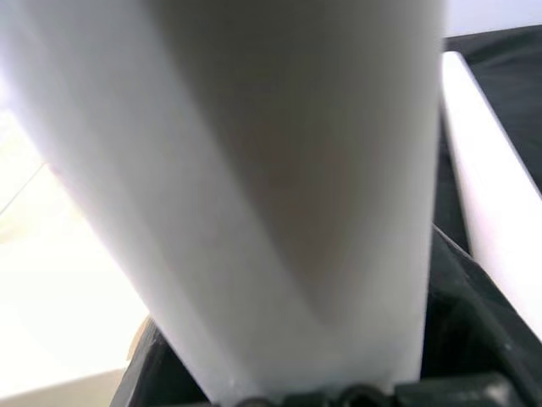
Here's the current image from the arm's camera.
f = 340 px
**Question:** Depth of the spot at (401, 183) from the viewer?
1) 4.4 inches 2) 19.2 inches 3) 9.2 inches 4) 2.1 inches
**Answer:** 4)

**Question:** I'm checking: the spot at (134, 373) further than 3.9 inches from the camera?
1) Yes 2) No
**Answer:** 2)

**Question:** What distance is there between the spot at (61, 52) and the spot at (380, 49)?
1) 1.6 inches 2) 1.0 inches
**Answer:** 1)

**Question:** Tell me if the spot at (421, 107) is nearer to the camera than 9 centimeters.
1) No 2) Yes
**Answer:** 2)

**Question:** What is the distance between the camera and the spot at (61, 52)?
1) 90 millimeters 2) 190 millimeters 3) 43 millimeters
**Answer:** 3)

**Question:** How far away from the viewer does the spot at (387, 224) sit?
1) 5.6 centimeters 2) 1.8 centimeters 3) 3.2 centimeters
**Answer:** 1)

